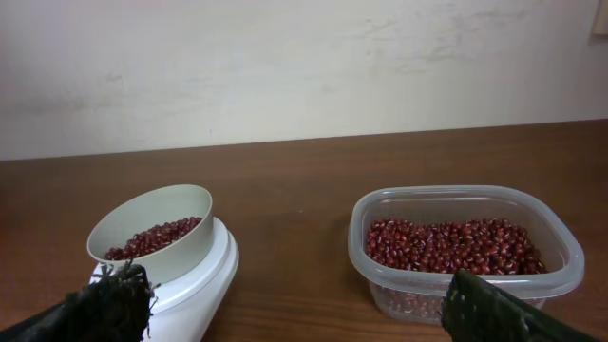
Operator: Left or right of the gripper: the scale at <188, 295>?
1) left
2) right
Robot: 1
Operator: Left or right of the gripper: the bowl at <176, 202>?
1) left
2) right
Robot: 1
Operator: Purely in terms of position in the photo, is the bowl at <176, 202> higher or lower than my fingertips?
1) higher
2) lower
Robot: 1
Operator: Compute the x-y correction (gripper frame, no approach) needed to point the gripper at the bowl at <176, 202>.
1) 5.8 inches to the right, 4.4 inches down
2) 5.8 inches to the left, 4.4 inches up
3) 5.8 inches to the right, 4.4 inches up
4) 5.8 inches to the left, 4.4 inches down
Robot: 4
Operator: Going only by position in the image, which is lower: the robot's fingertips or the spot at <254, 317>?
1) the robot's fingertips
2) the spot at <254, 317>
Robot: 2
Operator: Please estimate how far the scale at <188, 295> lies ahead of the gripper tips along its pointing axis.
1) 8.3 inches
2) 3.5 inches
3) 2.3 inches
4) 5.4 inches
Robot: 4
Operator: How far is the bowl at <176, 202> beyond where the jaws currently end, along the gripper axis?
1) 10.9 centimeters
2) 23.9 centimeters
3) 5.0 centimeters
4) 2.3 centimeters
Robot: 2
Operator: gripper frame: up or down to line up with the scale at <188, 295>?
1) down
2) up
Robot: 1
